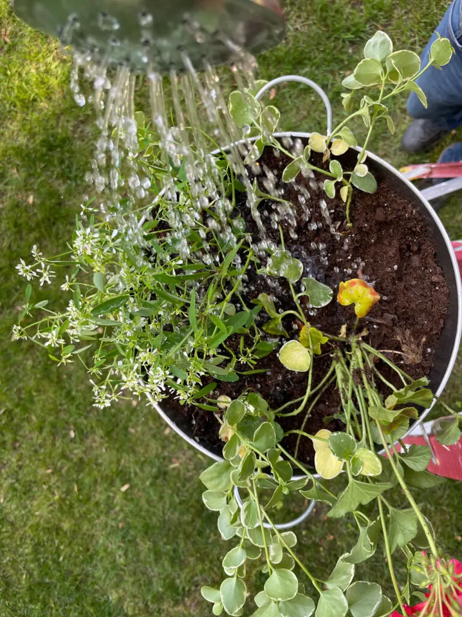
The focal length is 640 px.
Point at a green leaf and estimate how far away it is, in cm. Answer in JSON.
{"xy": [356, 496], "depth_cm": 70.4}
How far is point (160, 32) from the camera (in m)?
0.57
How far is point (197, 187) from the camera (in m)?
0.83
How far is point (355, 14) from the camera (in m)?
1.30
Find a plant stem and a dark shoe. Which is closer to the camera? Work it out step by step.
Plant stem: pixel (409, 494), depth ≈ 68.8 cm
Dark shoe: pixel (421, 135), depth ≈ 121.1 cm
Comparison: 68.8 < 121.1
Closer to the camera: plant stem
